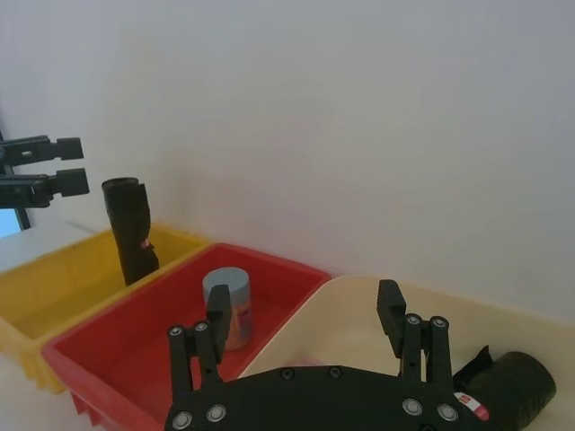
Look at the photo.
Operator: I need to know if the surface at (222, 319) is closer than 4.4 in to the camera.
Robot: no
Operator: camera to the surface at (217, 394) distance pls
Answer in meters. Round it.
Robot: 0.10 m
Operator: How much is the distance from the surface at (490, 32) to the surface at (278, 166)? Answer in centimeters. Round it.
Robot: 24 cm
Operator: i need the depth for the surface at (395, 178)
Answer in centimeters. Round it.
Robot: 36 cm
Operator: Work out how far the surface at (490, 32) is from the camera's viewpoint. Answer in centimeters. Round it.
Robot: 28 cm
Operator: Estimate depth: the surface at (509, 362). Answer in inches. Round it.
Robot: 13 in
